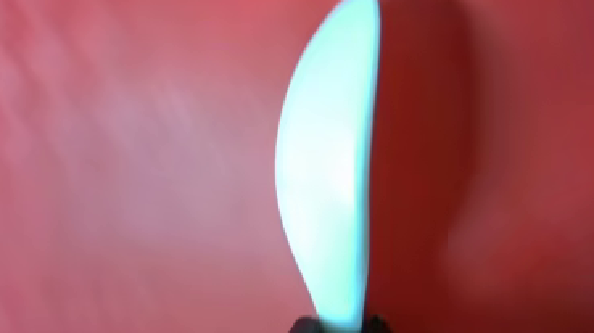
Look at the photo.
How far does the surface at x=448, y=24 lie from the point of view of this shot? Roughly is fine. 0.09 m.
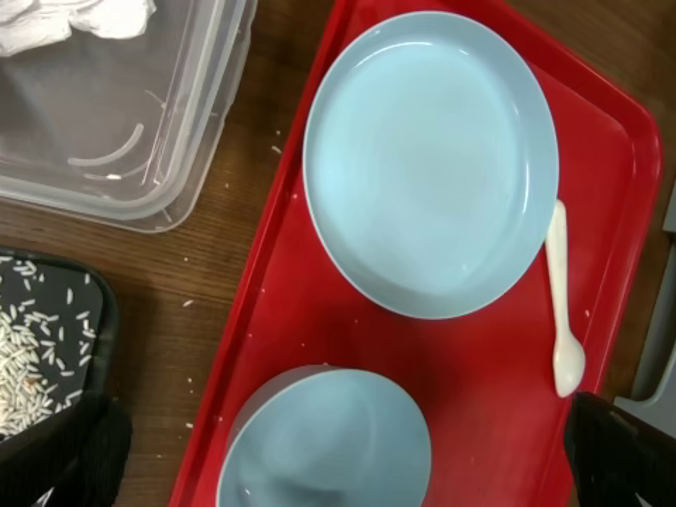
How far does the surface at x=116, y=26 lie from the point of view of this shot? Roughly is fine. 0.21 m.
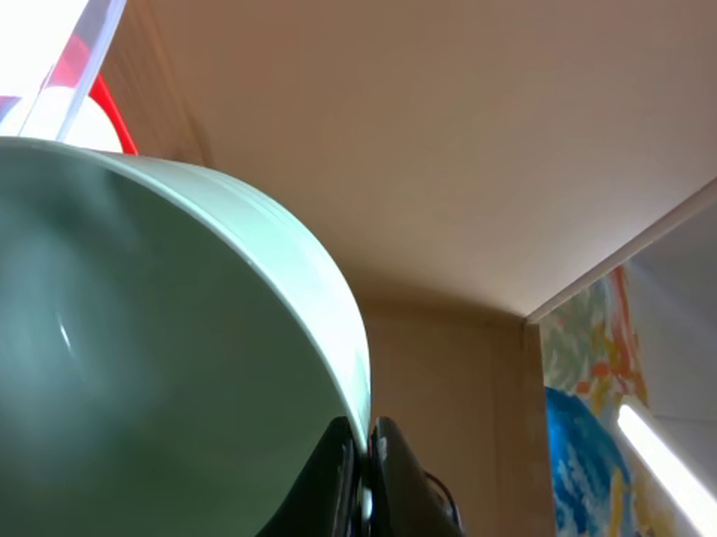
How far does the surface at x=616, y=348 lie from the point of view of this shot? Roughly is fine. 2.10 m.
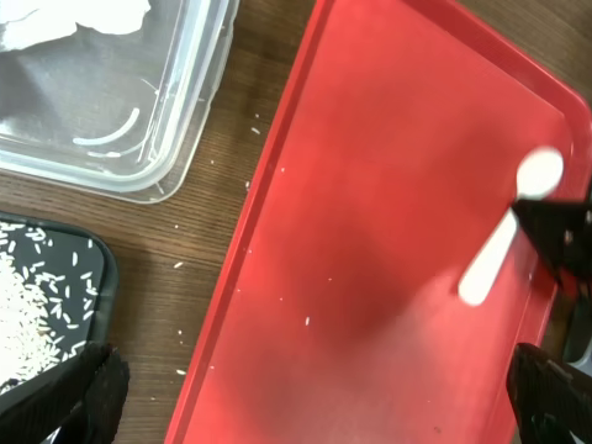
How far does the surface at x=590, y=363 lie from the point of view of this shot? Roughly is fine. 0.35 m.
